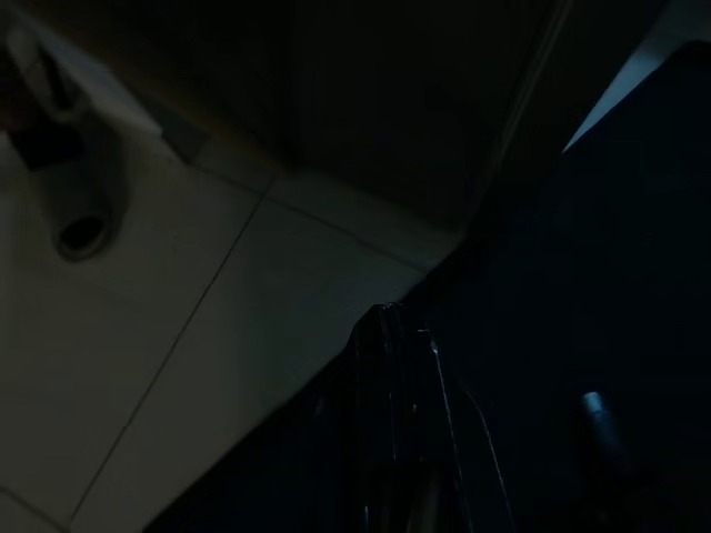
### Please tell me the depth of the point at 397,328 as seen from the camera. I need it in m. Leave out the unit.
0.091

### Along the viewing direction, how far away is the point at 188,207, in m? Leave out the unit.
0.814

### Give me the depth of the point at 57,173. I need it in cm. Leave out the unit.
78.4

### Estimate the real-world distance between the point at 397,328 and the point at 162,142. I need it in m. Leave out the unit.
0.793

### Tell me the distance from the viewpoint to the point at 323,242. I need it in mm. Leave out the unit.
792

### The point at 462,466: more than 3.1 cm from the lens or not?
Yep.

